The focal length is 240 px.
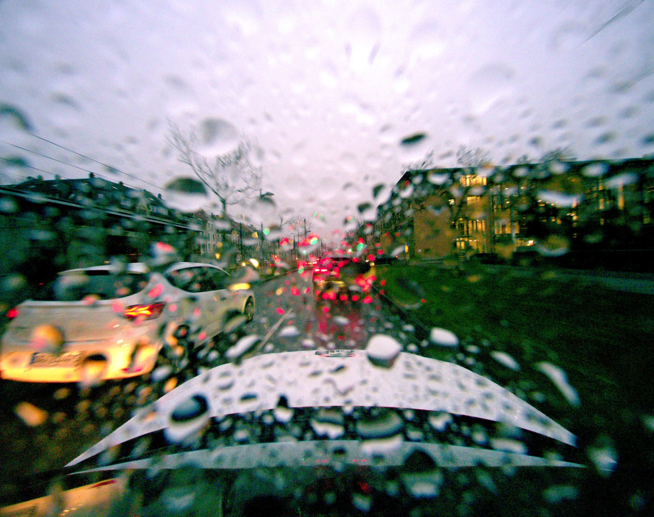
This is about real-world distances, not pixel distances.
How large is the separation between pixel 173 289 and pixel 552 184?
24.5 m

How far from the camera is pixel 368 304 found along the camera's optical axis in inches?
323

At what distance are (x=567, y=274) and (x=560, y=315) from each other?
24.4ft

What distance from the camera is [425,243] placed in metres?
38.0

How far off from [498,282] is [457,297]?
10.2 feet

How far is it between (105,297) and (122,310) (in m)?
0.21

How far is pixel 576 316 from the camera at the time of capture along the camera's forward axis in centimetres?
460

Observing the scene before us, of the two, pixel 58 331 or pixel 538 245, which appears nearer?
pixel 58 331

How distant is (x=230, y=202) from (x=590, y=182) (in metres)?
24.7

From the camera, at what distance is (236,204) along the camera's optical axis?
13.6 metres

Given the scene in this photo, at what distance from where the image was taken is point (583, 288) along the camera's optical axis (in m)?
6.86

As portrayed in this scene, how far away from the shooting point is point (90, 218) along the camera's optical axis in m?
5.24

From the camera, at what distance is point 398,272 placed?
17.0m

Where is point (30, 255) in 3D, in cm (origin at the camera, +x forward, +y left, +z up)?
(509, 626, 2)

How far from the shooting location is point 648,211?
13096mm

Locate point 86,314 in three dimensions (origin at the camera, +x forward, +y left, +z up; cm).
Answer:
(219, 220, -51)

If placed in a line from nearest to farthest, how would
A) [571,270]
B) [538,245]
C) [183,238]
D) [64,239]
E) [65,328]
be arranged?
[65,328]
[64,239]
[183,238]
[571,270]
[538,245]

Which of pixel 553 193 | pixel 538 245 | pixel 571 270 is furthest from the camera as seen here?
pixel 538 245

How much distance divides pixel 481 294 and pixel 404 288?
2.87 m

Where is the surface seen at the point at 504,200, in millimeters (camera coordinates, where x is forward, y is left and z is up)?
(19506, -13785, 4464)

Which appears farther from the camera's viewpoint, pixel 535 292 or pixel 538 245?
pixel 538 245

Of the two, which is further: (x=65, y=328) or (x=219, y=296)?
(x=219, y=296)

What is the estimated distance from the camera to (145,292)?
2.70 metres
